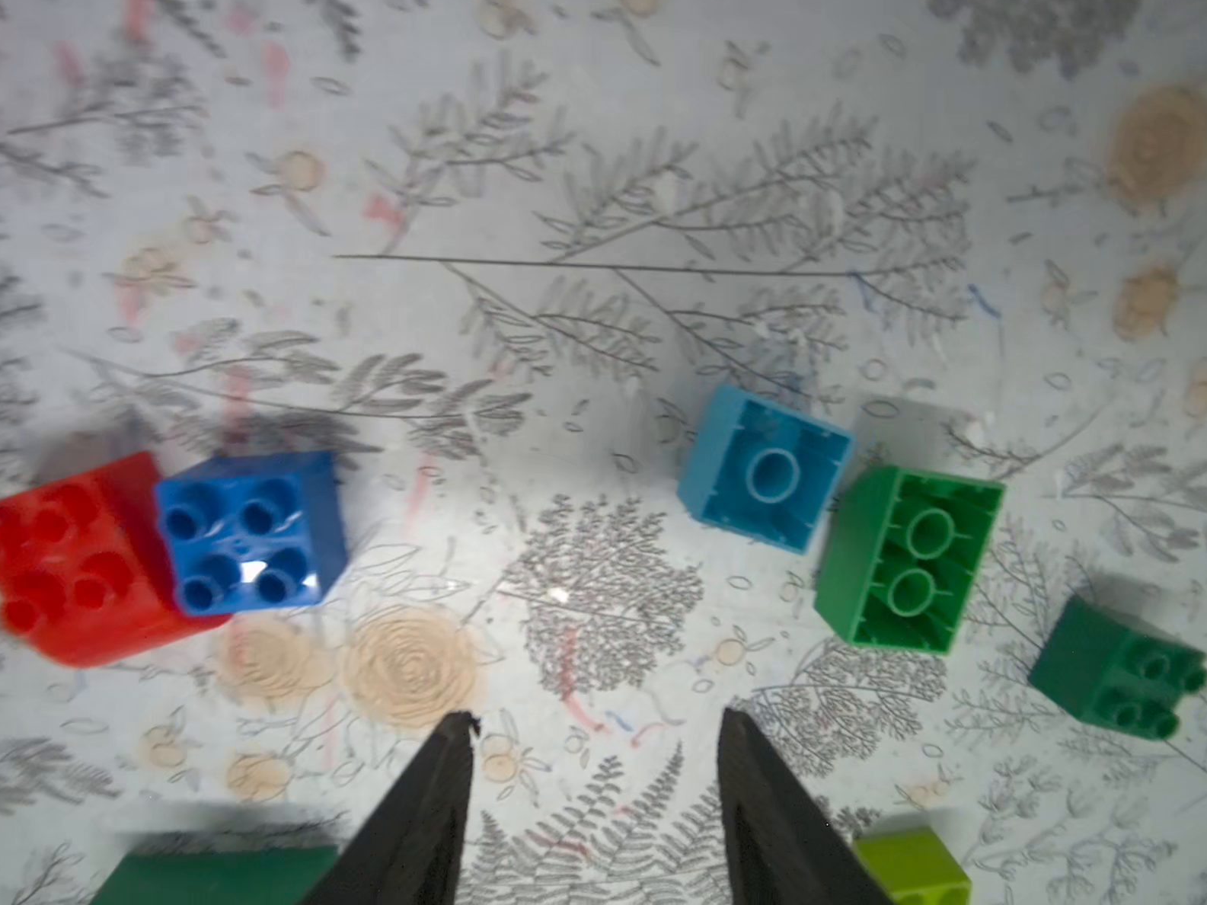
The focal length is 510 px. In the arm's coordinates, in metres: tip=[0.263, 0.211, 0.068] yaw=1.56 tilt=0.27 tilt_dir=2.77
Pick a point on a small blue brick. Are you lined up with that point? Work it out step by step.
Small blue brick: pixel (766, 462)
Where the gripper would land: (578, 586)
Offset right in the image ~ 0.047 m
Offset up in the image ~ 0.040 m
Image right, in the arm's axes = (cos(yaw), sin(yaw)) = (cos(1.56), sin(1.56)) = (0.011, 1.000)
Image up, in the arm's axes = (-sin(yaw), cos(yaw)) = (-1.000, 0.011)
Move = offset right * image right + offset up * image up = 0.047 * (0.011, 1.000) + 0.040 * (-1.000, 0.011) = (-0.039, 0.047) m
Goal = tip + move = (0.263, 0.211) + (-0.039, 0.047) = (0.224, 0.258) m
Length of the move = sqrt((-0.039)**2 + 0.047**2) = 0.061 m
Lined up (within 0.02 m)? 0.061 >= 0.02, so no
